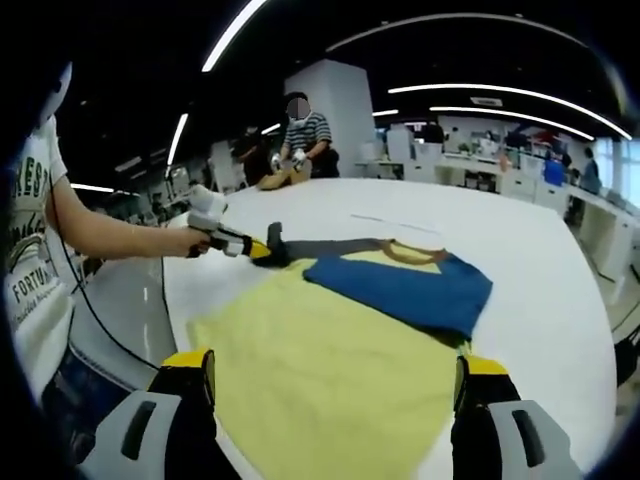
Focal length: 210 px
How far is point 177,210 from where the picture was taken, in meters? 3.766 m.
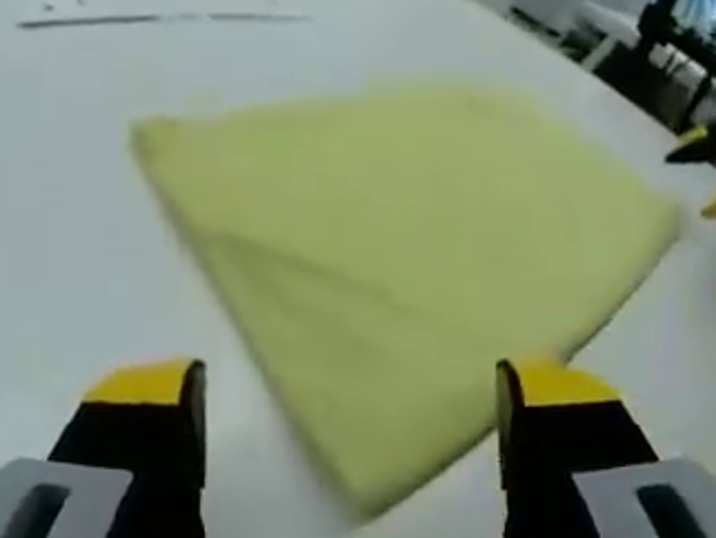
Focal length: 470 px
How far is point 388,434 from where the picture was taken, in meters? 0.159 m.
